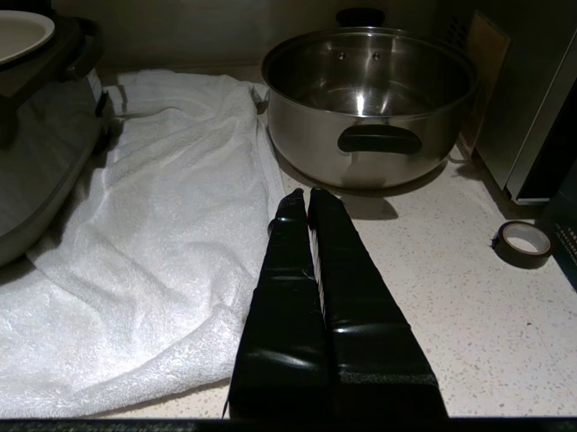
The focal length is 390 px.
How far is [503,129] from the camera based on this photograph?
428 mm

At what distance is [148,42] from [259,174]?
0.336 meters

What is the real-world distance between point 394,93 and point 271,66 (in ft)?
0.618

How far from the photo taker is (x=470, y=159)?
0.501 m

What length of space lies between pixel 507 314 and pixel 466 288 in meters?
0.040

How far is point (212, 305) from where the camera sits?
0.348 metres

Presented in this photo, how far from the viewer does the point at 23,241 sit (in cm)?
36.1

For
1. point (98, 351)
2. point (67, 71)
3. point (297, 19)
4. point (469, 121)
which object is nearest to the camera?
point (98, 351)

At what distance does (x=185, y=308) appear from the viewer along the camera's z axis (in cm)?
34.9

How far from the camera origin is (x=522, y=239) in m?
0.409

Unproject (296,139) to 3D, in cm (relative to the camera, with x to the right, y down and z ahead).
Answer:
(0.8, -8.7, 43.9)

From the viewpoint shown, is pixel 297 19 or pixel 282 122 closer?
pixel 282 122

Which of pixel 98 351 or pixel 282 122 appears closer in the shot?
pixel 98 351

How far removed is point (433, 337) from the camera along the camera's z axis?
0.333 m

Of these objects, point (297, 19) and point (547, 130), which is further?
point (297, 19)

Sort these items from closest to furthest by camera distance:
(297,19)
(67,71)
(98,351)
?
(98,351), (67,71), (297,19)

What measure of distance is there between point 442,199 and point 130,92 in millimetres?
487

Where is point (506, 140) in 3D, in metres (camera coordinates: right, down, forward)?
(0.235, -0.081, 0.421)

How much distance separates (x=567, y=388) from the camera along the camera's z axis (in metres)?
0.305

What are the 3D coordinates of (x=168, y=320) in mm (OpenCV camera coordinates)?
(-106, 92, 341)

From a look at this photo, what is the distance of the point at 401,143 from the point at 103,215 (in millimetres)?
325

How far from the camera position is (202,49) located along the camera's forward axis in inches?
25.42

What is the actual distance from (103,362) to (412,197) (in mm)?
359
